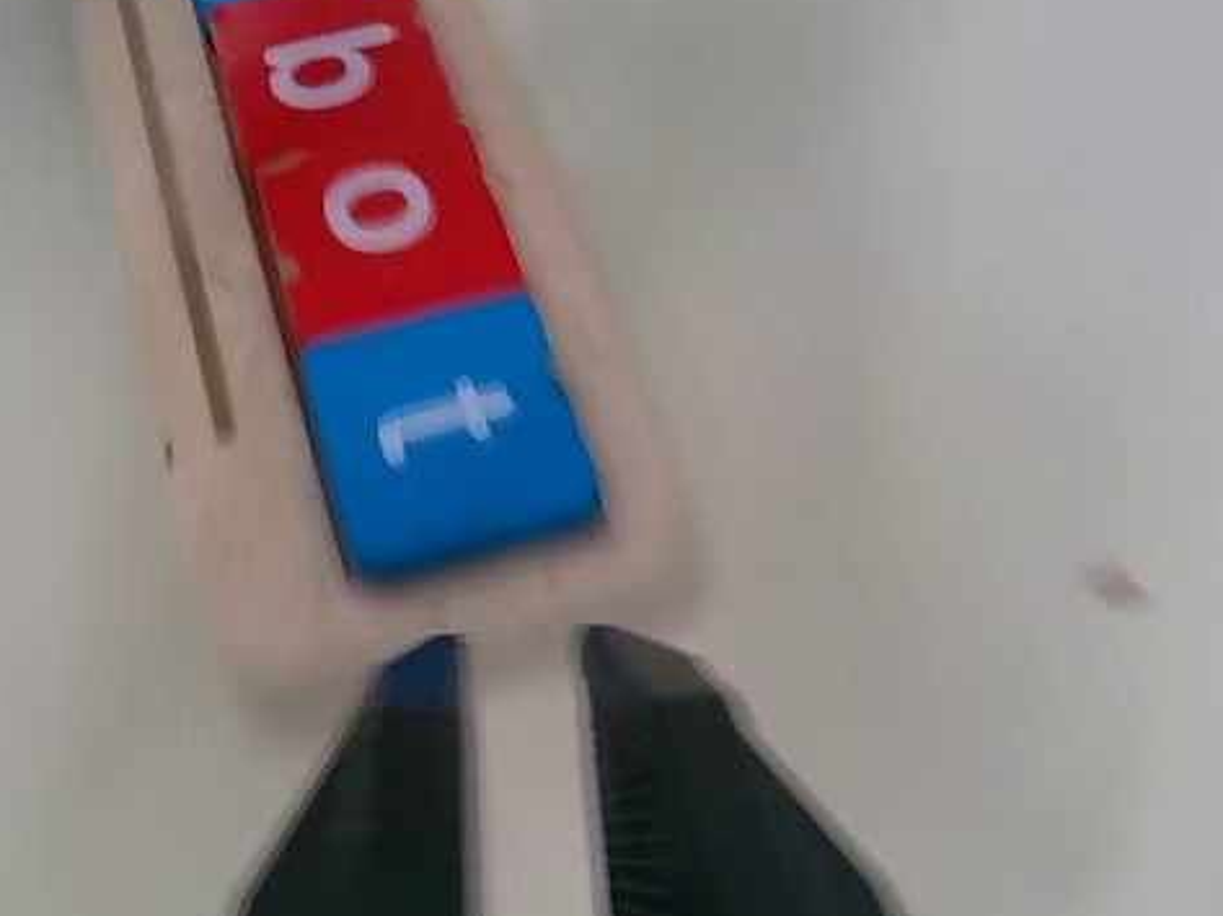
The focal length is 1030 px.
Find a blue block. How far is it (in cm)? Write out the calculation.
Pixel: (448, 441)
Edge pixels: (324, 470), (566, 404)
Apparent size = √((566 − 324)² + (470 − 404)²) = 251 px
True size ≈ 2.9 cm
Depth = focal length × true size ÷ apparent size = 1030 × 2.9 ÷ 251 = 11.9 cm
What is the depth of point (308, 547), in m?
0.121
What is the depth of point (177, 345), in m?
0.132
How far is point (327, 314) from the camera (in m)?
0.124
